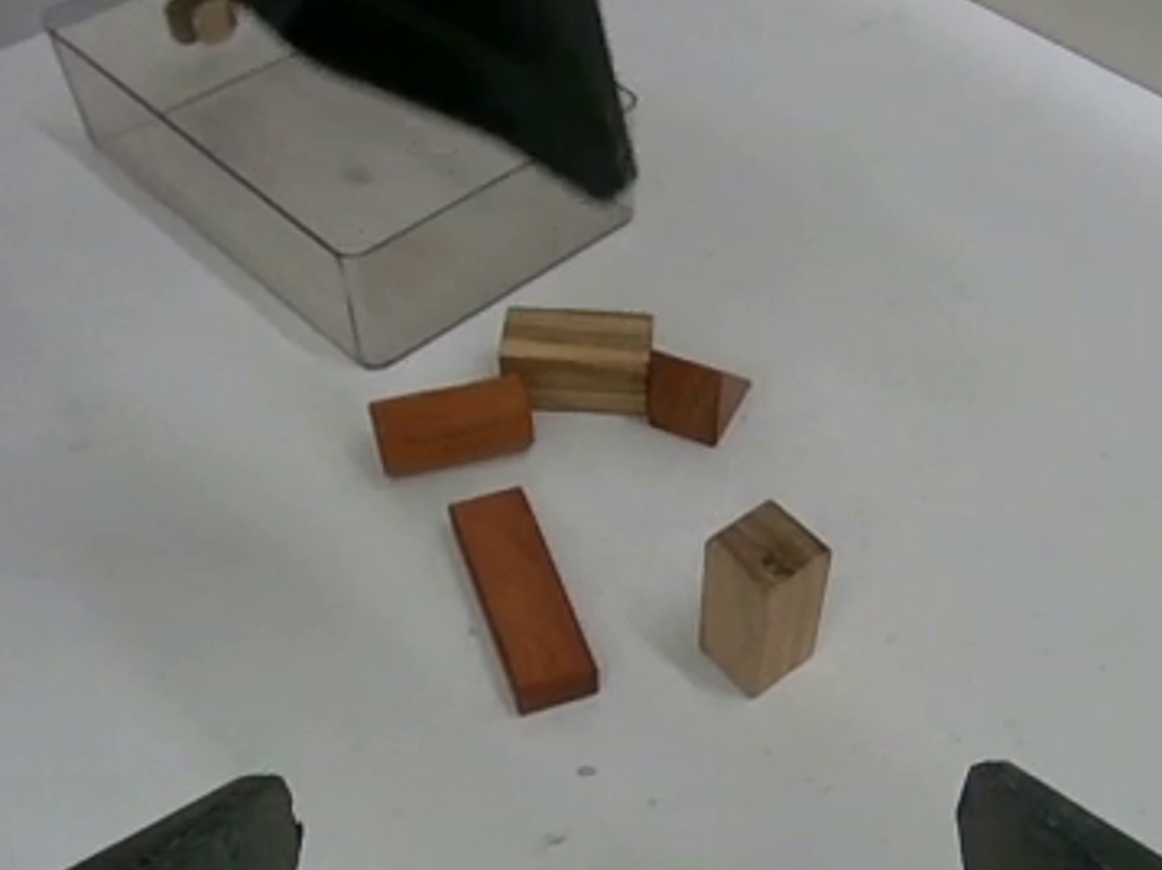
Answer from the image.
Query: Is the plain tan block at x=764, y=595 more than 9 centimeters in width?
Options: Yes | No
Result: No
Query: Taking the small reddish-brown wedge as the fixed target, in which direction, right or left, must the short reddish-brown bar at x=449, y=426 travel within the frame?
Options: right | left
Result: right
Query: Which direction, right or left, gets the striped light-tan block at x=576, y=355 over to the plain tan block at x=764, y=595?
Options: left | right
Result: right
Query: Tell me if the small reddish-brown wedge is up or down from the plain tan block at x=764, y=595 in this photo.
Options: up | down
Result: up
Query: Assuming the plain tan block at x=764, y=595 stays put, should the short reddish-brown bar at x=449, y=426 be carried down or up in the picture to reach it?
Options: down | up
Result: down
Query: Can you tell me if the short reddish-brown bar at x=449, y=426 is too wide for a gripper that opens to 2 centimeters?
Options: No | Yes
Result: Yes
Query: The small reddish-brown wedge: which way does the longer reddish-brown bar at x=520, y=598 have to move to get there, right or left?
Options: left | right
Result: right
